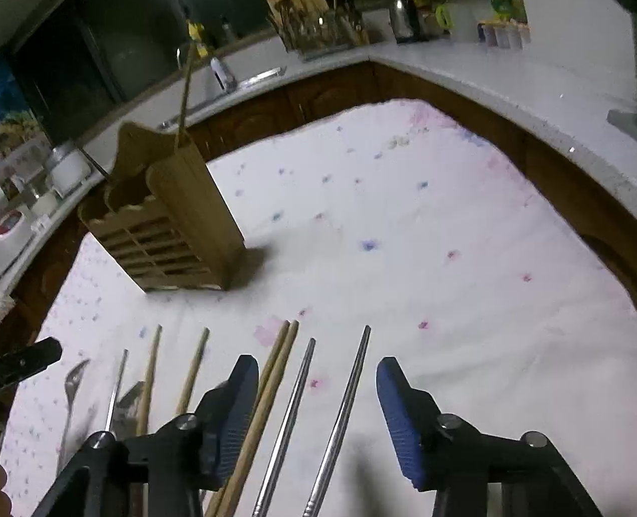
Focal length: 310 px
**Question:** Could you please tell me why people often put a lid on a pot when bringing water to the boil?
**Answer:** A lid keeps the heat and steam in, so the water boils sooner.

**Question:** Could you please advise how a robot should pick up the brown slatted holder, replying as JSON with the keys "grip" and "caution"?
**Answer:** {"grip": "hold it gently but firmly by its sides", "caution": "keep it upright so that anything inside does not fall out"}

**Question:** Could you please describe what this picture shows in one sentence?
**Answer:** A black two-jawed gripper is held over a table with a pale, flower-speckled cloth, on which lie chopsticks, other utensils and a brown slatted holder, with a kitchen counter behind.

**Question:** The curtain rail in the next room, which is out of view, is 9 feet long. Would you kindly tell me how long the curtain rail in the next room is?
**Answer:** The curtain rail is 9 feet long.

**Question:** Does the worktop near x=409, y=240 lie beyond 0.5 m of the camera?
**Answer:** no

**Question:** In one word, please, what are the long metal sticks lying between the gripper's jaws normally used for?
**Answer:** Eating

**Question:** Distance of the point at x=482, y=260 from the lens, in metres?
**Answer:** approximately 0.207 m

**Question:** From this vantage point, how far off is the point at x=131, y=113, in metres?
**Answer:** approximately 1.417 m

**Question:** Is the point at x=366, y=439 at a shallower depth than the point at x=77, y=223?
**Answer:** yes

